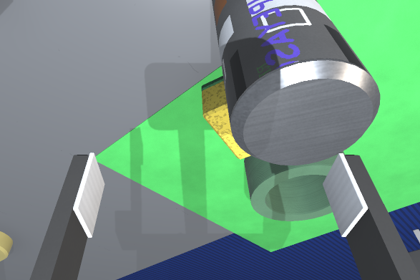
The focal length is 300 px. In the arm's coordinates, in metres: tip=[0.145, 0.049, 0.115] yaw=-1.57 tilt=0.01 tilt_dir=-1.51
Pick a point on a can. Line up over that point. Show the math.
Can: at (285, 63)
Spot straight below the gripper: (201, 14)
Gap right in the image ≈ 0.020 m
Gap up in the image ≈ 0.048 m, after correcting for the viewing angle (in raw pixels, the point is below the landing spot)
Image right, in the arm's axes = (cos(yaw), sin(yaw)) = (cos(-1.57), sin(-1.57)) = (0.001, -1.000)
Image up, in the arm's axes = (-sin(yaw), cos(yaw)) = (1.000, 0.001)
Move = gap right × image right + gap up × image up = 0.020 × (0.001, -1.000) + 0.048 × (1.000, 0.001) = (0.048, -0.020) m
New position = tip + move = (0.145, 0.049) + (0.048, -0.020) = (0.193, 0.029) m
Distance to move = √(0.048² + (-0.020)²) = 0.052 m
Already lined up (within 0.02 m)? 0.052 ≥ 0.02, so no
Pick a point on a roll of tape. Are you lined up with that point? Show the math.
Roll of tape: at (289, 192)
Spot straight below the gripper: (201, 14)
Gap right in the image ≈ 0.106 m
Gap up in the image ≈ -0.209 m
Image right, in the arm's axes = (cos(yaw), sin(yaw)) = (cos(-1.57), sin(-1.57)) = (0.001, -1.000)
Image up, in the arm's axes = (-sin(yaw), cos(yaw)) = (1.000, 0.001)
Move = gap right × image right + gap up × image up = 0.106 × (0.001, -1.000) + (-0.209) × (1.000, 0.001) = (-0.209, -0.106) m
New position = tip + move = (0.145, 0.049) + (-0.209, -0.106) = (-0.064, -0.057) m
Distance to move = √((-0.209)² + (-0.106)²) = 0.234 m
Lined up (within 0.02 m)? 0.234 ≥ 0.02, so no
